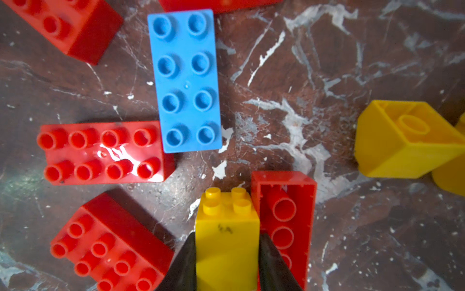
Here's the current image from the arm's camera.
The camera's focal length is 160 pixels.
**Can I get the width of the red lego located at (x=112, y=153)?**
about 3.1 cm

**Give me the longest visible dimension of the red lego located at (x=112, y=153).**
about 6.4 cm

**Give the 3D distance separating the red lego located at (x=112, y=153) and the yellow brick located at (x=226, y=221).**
about 7.0 cm

